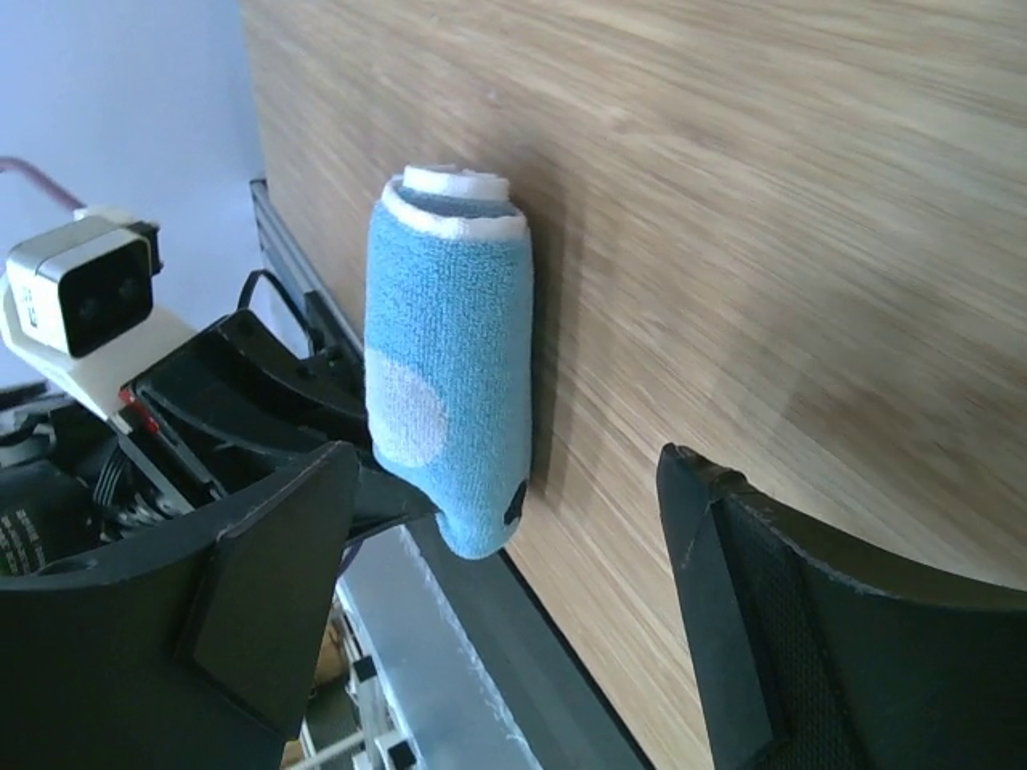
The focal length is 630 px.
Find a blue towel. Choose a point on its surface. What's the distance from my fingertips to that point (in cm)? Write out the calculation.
Where the fingertips would meet: at (503, 460), depth ≈ 14.9 cm
Blue towel: at (446, 324), depth ≈ 19.5 cm
Ahead = object depth - fingertip depth = 19.5 - 14.9 = 4.6 cm
Right of the fingertips ≈ -1.9 cm
Down from the fingertips ≈ -3.6 cm
Distance = √(ahead² + right² + down²) = √(4.6² + (-1.9)² + (-3.6)²) = 6.1 cm
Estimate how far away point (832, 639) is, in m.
0.070
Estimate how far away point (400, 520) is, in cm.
25.7
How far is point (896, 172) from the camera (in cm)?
10.8
